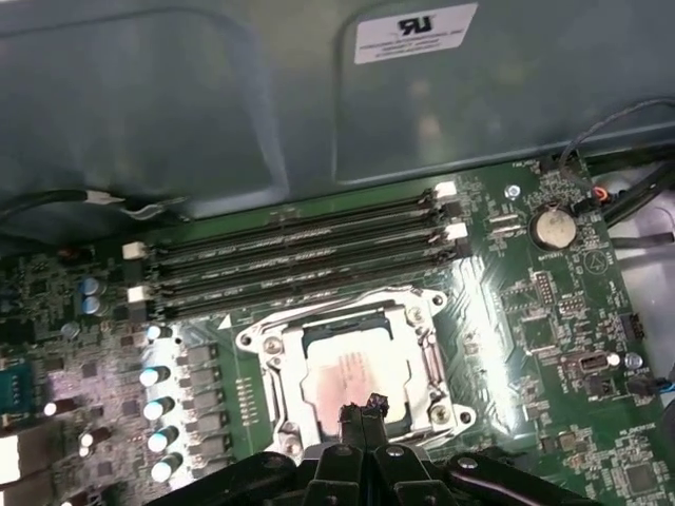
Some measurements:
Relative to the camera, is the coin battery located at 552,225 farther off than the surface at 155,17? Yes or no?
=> Yes
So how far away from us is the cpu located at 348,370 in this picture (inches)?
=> About 8 in
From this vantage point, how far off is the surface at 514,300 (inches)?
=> About 8 in
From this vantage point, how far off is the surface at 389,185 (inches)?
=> About 8 in
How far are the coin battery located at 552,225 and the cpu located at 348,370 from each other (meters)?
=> About 0.12 m
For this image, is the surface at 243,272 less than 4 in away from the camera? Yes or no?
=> No
